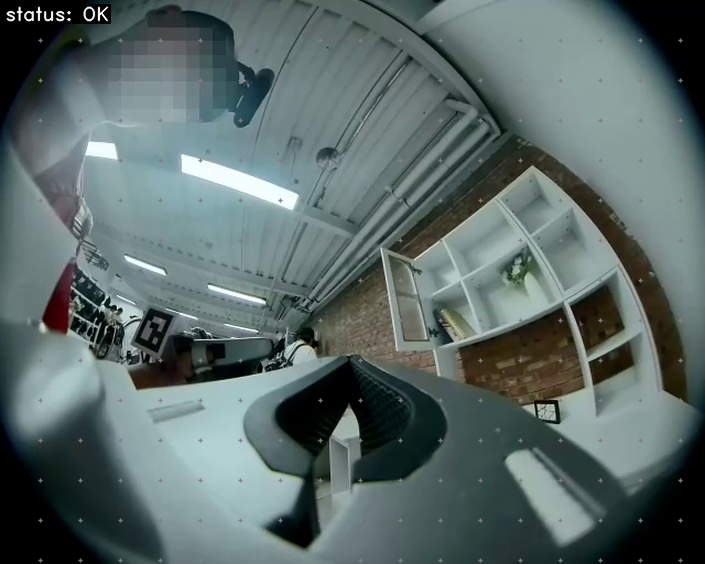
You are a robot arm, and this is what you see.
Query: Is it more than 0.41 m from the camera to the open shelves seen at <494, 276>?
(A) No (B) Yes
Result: B
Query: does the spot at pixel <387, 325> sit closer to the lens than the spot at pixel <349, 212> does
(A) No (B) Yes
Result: B
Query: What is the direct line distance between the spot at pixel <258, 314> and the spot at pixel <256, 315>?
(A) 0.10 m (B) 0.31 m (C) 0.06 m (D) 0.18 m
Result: A
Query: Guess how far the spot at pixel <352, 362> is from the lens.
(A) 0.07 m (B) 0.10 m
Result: B
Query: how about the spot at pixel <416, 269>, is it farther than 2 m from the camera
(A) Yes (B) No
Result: B
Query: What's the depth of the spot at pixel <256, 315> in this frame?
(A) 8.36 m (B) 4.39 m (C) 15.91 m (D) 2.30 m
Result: B
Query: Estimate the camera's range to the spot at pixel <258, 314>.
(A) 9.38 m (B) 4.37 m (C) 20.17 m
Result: B
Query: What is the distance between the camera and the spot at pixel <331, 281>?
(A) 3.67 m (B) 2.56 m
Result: B
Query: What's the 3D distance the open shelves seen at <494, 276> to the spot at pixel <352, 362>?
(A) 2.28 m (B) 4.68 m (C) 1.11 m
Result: C
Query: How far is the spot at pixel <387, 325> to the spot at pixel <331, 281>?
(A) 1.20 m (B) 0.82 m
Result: A
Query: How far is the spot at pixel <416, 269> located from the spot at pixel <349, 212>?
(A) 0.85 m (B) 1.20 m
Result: B
